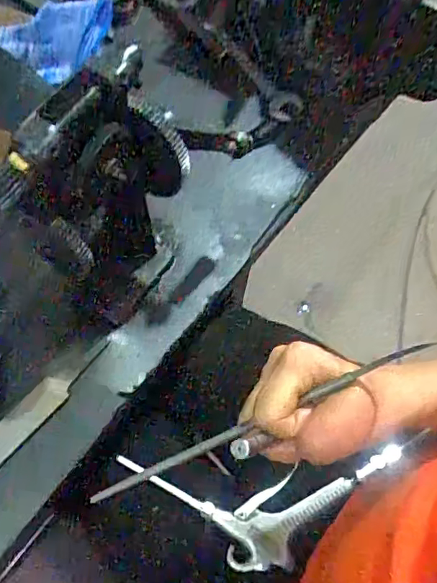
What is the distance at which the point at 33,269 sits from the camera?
0.436 m

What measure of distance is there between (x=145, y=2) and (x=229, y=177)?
0.239m

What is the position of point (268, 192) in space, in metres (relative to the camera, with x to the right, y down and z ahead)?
(0.044, -0.087, 0.532)

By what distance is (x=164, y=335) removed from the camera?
44.6 cm

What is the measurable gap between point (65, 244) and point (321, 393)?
0.250m

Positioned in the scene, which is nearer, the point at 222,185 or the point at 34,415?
the point at 34,415

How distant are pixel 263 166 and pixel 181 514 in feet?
1.085

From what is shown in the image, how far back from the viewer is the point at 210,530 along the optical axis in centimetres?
42.1

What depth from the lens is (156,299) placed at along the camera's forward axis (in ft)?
1.494

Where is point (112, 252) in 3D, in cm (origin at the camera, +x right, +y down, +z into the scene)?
(-9.1, -2.9, 45.2)

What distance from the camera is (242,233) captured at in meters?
0.503

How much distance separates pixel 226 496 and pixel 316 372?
0.189m

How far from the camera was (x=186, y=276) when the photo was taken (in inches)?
18.44

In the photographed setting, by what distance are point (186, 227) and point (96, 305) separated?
0.106m

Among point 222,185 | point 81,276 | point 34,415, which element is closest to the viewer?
point 34,415

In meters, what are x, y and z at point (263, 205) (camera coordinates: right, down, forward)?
(0.039, -0.075, 0.525)

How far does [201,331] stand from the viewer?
0.454 meters

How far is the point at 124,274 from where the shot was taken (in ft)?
1.492

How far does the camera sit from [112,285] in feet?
1.482

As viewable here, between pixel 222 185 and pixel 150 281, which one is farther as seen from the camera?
pixel 222 185

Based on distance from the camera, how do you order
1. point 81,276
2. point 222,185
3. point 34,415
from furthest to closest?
point 222,185
point 81,276
point 34,415

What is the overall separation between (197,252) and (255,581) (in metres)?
0.280
